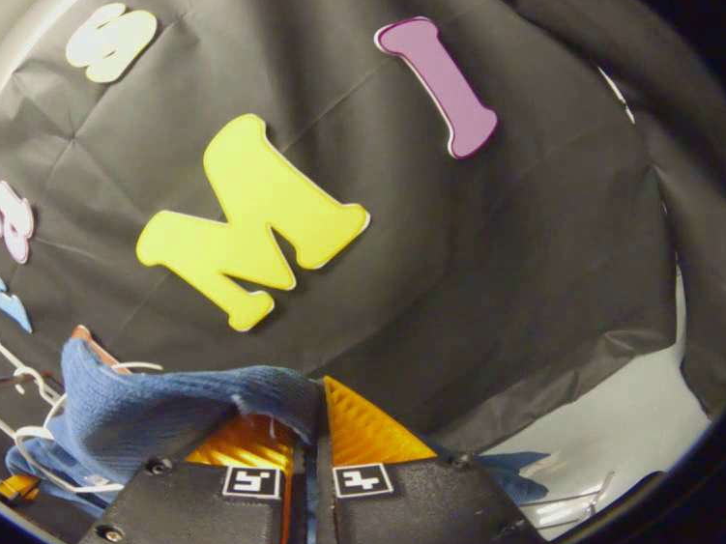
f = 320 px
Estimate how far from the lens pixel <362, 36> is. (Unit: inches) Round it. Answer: 14 inches.
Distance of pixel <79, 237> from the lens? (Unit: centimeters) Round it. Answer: 42 centimeters.
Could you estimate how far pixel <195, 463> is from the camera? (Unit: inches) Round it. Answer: 2 inches.
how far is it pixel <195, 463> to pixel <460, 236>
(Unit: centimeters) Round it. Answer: 56 centimeters.
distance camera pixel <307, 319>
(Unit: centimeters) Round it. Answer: 56 centimeters.
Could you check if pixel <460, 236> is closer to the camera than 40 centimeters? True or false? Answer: False.
